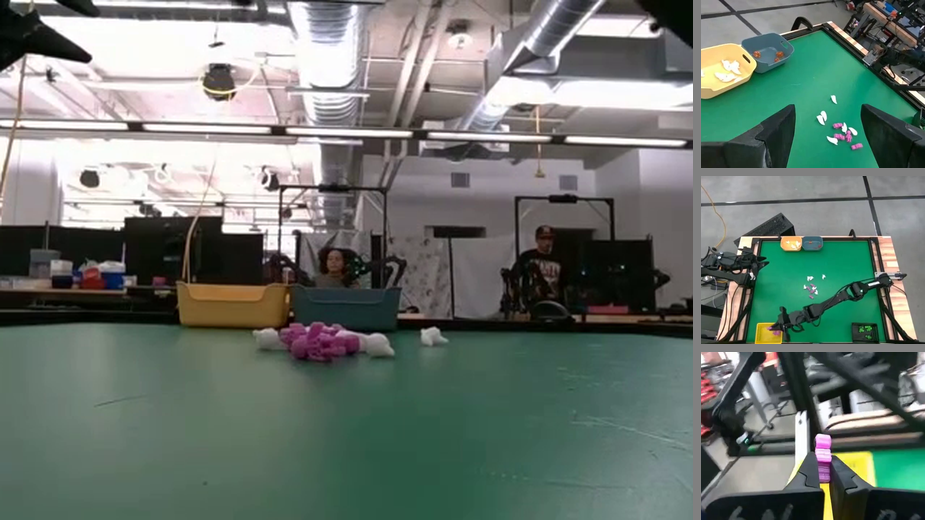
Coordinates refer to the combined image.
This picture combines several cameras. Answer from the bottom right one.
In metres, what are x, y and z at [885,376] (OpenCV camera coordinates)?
(0.279, -0.229, 0.588)

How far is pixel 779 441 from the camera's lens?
406 millimetres

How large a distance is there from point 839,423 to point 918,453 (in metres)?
0.181

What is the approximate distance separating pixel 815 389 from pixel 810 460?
495mm

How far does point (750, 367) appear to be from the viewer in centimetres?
44.3

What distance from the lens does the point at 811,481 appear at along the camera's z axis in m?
0.068

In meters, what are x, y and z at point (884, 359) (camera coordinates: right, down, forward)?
(0.268, -0.288, 0.575)

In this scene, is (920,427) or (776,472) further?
(776,472)

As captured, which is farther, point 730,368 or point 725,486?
point 730,368

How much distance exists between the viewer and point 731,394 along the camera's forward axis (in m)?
0.382

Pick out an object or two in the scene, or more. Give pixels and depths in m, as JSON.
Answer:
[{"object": "purple trinket", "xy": [822, 458], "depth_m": 0.099}]

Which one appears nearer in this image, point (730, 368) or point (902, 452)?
point (902, 452)

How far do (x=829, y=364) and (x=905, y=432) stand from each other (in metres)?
0.199

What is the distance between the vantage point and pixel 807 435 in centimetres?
27.8

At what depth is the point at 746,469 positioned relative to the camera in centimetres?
162.5

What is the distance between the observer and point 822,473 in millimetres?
93

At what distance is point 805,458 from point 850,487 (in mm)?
41

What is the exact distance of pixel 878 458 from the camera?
280 millimetres
